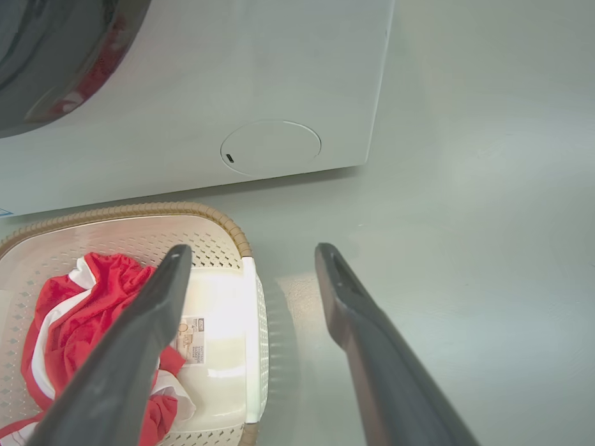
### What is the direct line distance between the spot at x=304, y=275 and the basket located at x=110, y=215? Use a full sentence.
From the spot at x=304, y=275 to the basket located at x=110, y=215 it is 220 mm.

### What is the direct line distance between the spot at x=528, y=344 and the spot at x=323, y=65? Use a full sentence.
From the spot at x=528, y=344 to the spot at x=323, y=65 it is 325 mm.

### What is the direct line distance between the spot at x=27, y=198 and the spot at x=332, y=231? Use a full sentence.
From the spot at x=27, y=198 to the spot at x=332, y=231 it is 417 mm.

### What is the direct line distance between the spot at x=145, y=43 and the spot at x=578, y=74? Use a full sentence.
From the spot at x=145, y=43 to the spot at x=578, y=74 it is 506 mm.

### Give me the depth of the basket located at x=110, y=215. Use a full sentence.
The camera sees the basket located at x=110, y=215 at a depth of 281 mm.

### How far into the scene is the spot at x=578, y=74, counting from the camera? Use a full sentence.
The spot at x=578, y=74 is at a depth of 429 mm.

